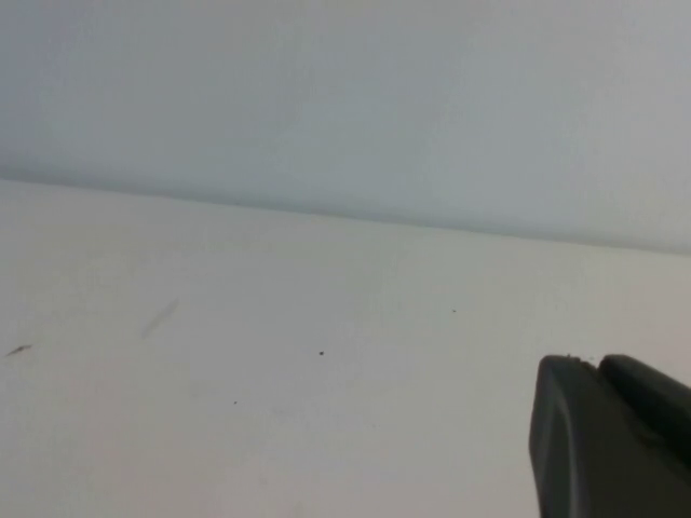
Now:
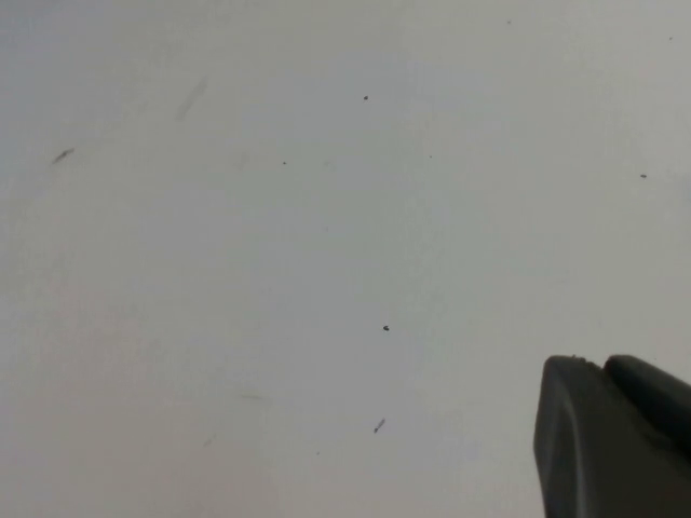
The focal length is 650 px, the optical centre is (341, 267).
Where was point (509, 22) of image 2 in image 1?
[455, 312]
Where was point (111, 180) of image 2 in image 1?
[62, 384]
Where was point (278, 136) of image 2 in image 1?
[234, 372]
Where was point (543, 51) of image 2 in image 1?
[482, 346]
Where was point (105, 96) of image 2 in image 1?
[78, 298]
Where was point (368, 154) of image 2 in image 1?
[316, 409]
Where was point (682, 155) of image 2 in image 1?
hidden
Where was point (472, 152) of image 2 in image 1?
[411, 428]
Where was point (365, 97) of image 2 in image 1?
[322, 352]
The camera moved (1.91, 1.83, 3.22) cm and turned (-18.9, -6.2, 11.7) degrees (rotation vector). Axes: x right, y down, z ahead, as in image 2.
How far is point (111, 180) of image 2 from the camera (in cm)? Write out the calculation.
Same point in image 1: (62, 384)
Lens distortion: small
Without the rotation = (62, 384) rotated by (18.9, 6.2, -11.7) degrees = (152, 213)
Parallax in x = 152 - 111 = 41 px
Pixels from centre = 152 - 341 = -189 px
Depth = (focal length * move right - pixels from centre * move ahead) / parallax = (650 * 1.91 - (-189) * 3.22) / 41 = (1241.5 - (-608.58)) / 41 = 1850.08 / 41 = 45.1 cm
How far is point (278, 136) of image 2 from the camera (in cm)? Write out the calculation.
Same point in image 1: (234, 372)
Lens distortion: small
Without the rotation = (234, 372) rotated by (18.9, 6.2, -11.7) degrees = (307, 169)
Parallax in y = 169 - 136 = 33 px
Pixels from centre = 169 - 267 = -98 px
Depth = (focal length * move down - pixels from centre * move ahead) / parallax = (650 * 1.83 - (-98) * 3.22) / 33 = (1189.5 - (-315.56)) / 33 = 1505.06 / 33 = 45.6 cm
